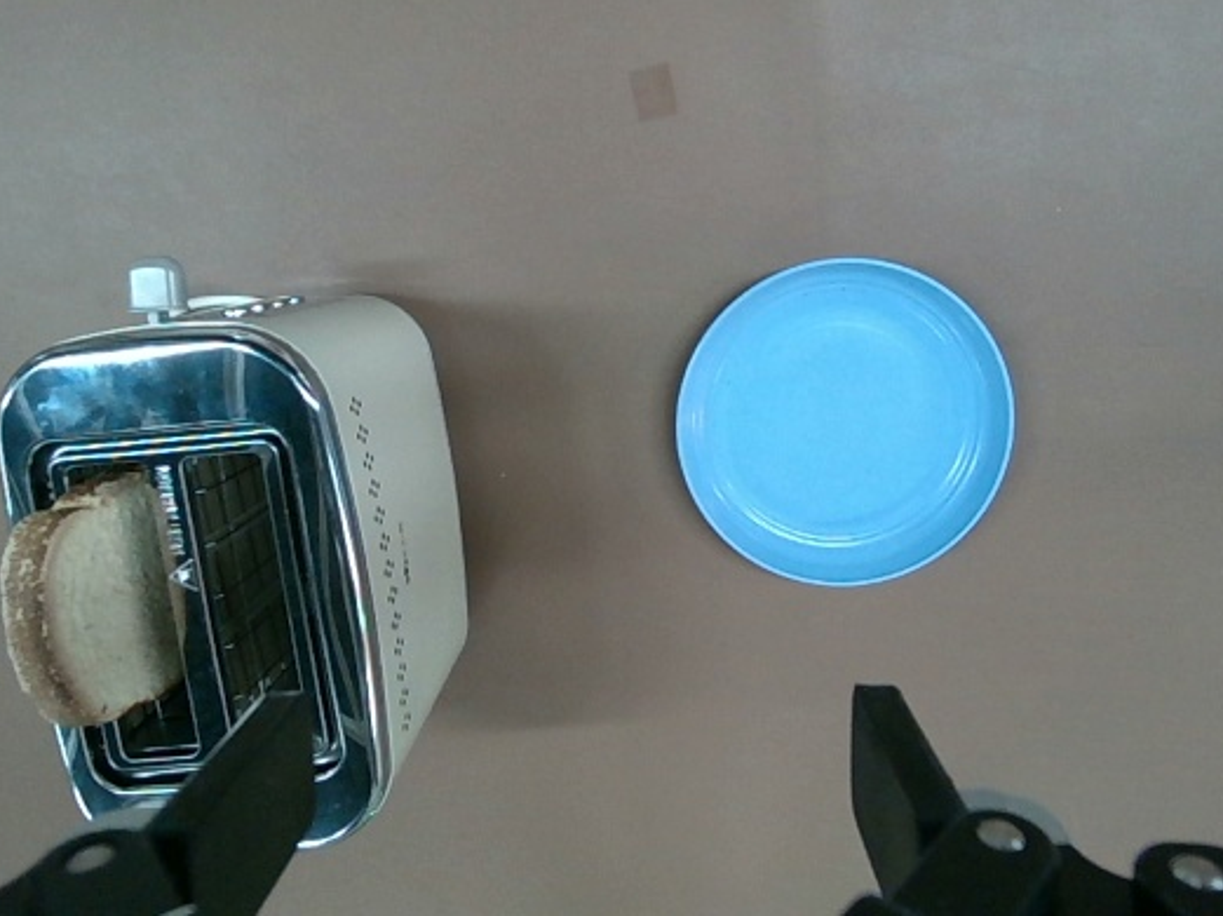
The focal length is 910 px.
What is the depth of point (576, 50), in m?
0.530
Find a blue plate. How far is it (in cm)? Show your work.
Position in the image: (843, 421)
Opposite edges: (679, 422), (1012, 422)
Apparent size = 1012 - 679 = 333 px
True size: about 19.7 cm
Depth = focal length * true size / apparent size = 910 * 19.7 / 333 = 53.8 cm
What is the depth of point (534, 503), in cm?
57.4
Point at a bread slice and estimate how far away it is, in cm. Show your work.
Position in the image: (92, 600)
Opposite edges: (66, 494), (117, 716)
Apparent size = sqrt((117 - 66)^2 + (716 - 494)^2) = 228 px
True size: about 9.7 cm
Depth = focal length * true size / apparent size = 910 * 9.7 / 228 = 38.7 cm
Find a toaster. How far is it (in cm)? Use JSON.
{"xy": [280, 421], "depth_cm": 38.3}
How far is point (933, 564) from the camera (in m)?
0.572
